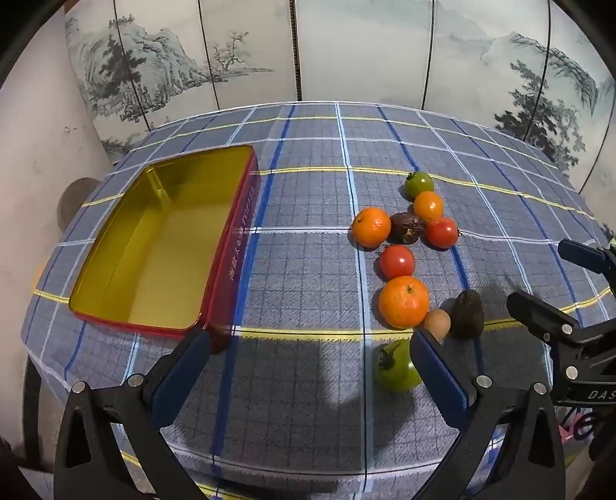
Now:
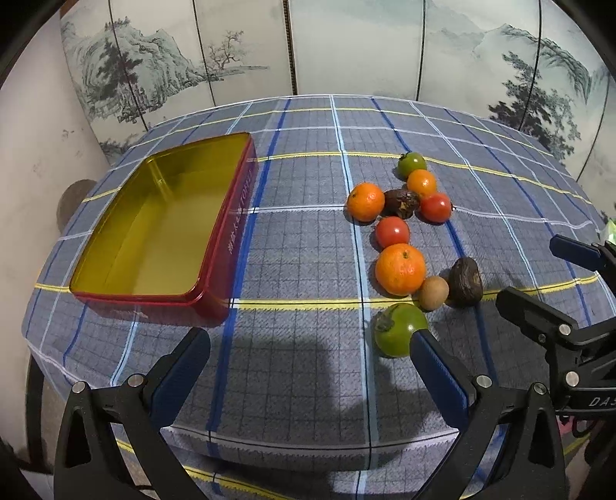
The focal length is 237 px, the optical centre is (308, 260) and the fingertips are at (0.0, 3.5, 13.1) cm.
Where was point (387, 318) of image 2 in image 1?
[388, 357]
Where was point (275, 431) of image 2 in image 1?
[276, 457]
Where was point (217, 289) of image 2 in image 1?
[218, 316]
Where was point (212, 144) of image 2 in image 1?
[213, 156]
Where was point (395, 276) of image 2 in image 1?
[398, 311]
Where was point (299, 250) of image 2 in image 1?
[301, 276]
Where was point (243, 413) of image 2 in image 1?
[245, 439]
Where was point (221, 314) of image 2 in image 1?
[222, 343]
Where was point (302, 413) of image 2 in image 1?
[301, 441]
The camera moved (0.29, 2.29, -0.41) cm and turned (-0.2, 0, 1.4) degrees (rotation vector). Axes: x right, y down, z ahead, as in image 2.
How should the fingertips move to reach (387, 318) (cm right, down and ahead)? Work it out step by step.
Same point in image 1: (388, 357)
Lens distortion: too large to triangulate
Estimated depth ≈ 14.0 cm
Right of the camera ≈ 5.0 cm
Down from the camera ≈ 3.7 cm
From the fingertips = (right, down, depth) - fingertips = (5.0, 3.7, 14.0) - (0.0, 3.5, 13.1) = (5.0, 0.2, 0.9) cm
Between the fingers? maybe
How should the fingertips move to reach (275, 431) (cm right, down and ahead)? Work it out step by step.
Same point in image 1: (276, 457)
Lens distortion: too large to triangulate
Estimated depth ≈ 12.2 cm
Right of the camera ≈ -2.1 cm
Down from the camera ≈ 11.1 cm
From the fingertips = (right, down, depth) - fingertips = (-2.1, 11.1, 12.2) - (0.0, 3.5, 13.1) = (-2.1, 7.6, -0.9) cm
Between the fingers? no
